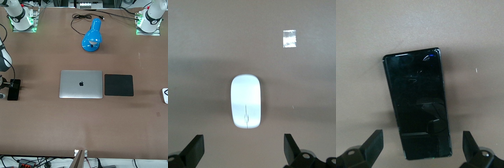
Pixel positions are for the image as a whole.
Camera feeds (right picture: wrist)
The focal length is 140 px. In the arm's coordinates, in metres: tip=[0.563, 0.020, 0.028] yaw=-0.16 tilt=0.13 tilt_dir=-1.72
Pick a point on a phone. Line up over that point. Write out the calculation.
Phone: pixel (415, 101)
Going straight down, the gripper lands at: (424, 126)
Gap right in the picture ≈ -0.011 m
Gap up in the picture ≈ 0.036 m
Picture right, in the arm's axes = (cos(yaw), sin(yaw)) = (cos(-0.16), sin(-0.16)) = (0.987, -0.159)
Picture up, in the arm's axes = (-sin(yaw), cos(yaw)) = (0.159, 0.987)
Move = gap right · picture right + gap up · picture up = -0.011 · (0.987, -0.159) + 0.036 · (0.159, 0.987) = (-0.005, 0.037) m
Goal = tip + move = (0.563, 0.020) + (-0.005, 0.037) = (0.558, 0.057) m
Distance to move = √((-0.005)² + 0.037²) = 0.037 m
Lined up before moving (within 0.02 m)? 0.037 ≥ 0.02, so no
